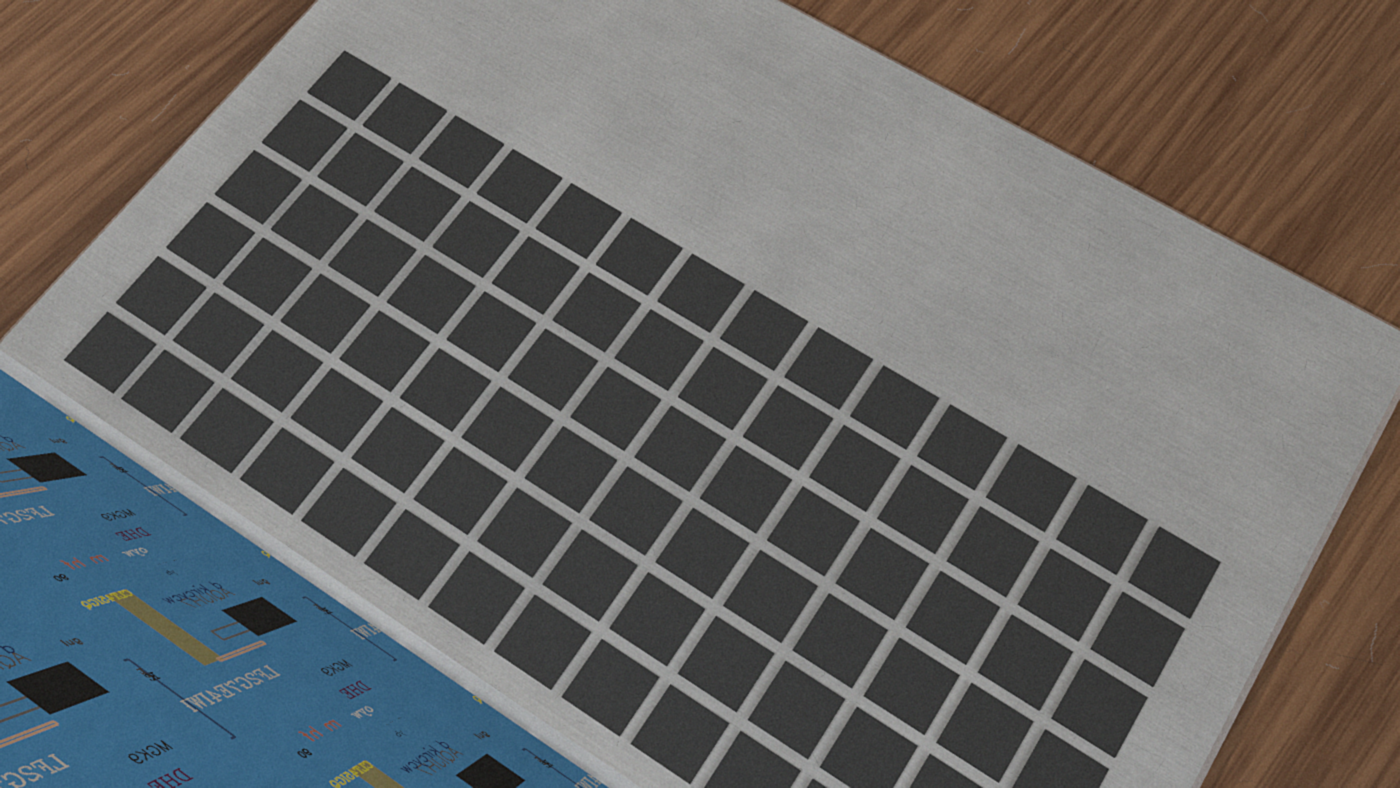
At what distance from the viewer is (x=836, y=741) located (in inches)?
12.90

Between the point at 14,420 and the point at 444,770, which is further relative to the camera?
the point at 14,420

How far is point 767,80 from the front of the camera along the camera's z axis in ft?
1.304

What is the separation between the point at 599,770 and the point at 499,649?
0.037 m

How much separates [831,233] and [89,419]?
0.623ft

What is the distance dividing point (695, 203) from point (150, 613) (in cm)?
17.1

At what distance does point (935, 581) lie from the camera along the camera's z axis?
0.342m

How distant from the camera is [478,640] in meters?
0.337

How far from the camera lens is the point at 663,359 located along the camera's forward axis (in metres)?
0.364

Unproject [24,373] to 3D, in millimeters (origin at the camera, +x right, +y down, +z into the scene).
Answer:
(-166, -5, 361)

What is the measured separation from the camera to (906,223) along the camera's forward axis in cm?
38.0

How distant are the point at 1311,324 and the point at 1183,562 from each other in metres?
0.074

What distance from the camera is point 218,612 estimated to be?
0.986ft

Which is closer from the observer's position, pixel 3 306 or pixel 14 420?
pixel 14 420

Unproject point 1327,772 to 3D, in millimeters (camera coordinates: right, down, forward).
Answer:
(145, 87, 338)

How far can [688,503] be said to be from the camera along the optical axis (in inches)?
13.80

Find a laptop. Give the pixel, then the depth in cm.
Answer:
(652, 431), 35.7 cm
